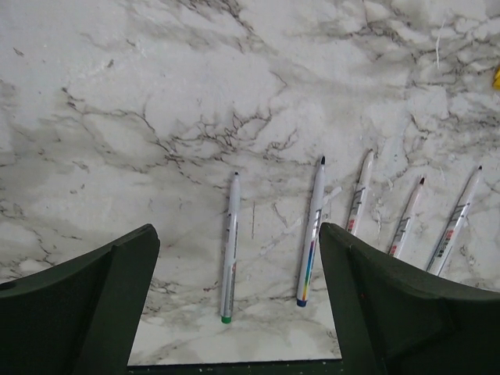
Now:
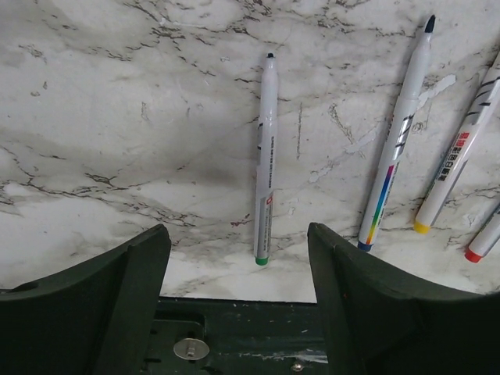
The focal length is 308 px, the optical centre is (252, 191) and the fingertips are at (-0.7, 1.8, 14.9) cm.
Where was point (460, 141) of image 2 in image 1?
[350, 225]
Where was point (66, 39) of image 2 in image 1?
[107, 159]
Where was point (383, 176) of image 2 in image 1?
[308, 249]
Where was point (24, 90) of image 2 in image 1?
[66, 189]
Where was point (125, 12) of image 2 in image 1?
[149, 146]
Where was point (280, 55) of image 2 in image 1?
[241, 173]
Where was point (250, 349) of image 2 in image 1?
out of view
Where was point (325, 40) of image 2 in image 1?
[267, 166]
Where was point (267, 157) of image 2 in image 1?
[233, 236]
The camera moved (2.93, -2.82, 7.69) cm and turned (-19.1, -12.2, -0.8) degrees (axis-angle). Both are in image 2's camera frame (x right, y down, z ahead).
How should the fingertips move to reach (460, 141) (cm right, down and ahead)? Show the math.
In image 1: (350, 225)
Lens distortion: small
With the camera's turn undone = (350, 225) rotated by (19.1, 12.2, 0.8) degrees = (432, 121)
Shift in x = 432 - 460 = -28 px
Pixels from centre = 432 - 252 = 180 px
Depth = (focal length × move right - pixels from centre × move ahead) / shift = (308 × 2.93 - 180 × 7.69) / (-28) = (902.44 - 1384.2) / (-28) = -481.76 / (-28) = 17.2 cm
Right of the camera ≈ 11.8 cm
Down from the camera ≈ -2.8 cm
From the fingertips = (right, down, depth) - fingertips = (11.8, -2.8, 17.2) - (-0.7, 1.8, 14.9) = (12.5, -4.6, 2.3) cm
Between the fingers? no
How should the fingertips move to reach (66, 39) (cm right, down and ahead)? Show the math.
In image 1: (107, 159)
Lens distortion: small
With the camera's turn undone = (107, 159) rotated by (19.1, 12.2, 0.8) degrees = (173, 52)
Shift in x = 173 - 66 = 107 px
Pixels from centre = 173 - 252 = -79 px
Depth = (focal length × move right - pixels from centre × move ahead) / shift = (308 × 2.93 - (-79) × 7.69) / 107 = (902.44 - (-607.51)) / 107 = 1509.95 / 107 = 14.1 cm
Right of the camera ≈ -8.7 cm
Down from the camera ≈ -7.1 cm
From the fingertips = (right, down, depth) - fingertips = (-8.7, -7.1, 14.1) - (-0.7, 1.8, 14.9) = (-8.0, -8.9, -0.8) cm
Between the fingers? no
